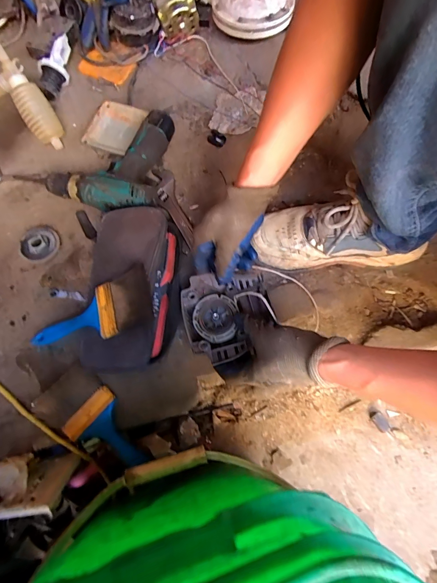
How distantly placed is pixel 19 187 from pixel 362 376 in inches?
24.30

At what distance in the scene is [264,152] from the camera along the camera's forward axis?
0.336m

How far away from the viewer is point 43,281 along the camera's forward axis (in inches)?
19.36

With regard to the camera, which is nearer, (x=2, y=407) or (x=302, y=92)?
(x=302, y=92)

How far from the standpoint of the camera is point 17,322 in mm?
473

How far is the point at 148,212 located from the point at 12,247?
0.255 m

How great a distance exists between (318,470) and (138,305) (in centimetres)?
36.4

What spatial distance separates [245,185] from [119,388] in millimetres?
326

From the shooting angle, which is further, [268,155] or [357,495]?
[357,495]

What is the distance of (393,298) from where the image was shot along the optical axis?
500 mm

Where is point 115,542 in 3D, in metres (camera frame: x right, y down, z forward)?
(-0.091, 0.221, 0.271)

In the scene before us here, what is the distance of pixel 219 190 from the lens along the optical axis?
1.833 feet

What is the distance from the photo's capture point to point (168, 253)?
0.460m

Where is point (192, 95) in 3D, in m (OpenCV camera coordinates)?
(-0.053, -0.408, 0.641)

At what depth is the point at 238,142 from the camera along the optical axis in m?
0.592

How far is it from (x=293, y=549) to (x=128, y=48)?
0.883 metres

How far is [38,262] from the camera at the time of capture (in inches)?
19.56

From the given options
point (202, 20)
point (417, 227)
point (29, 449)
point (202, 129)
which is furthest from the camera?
point (202, 20)

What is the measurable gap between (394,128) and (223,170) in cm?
37.9

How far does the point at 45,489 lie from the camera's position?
393 millimetres

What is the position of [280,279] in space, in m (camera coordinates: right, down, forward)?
(0.101, -0.020, 0.503)

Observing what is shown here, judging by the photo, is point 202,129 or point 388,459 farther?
point 202,129

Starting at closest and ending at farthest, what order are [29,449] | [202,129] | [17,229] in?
1. [29,449]
2. [17,229]
3. [202,129]
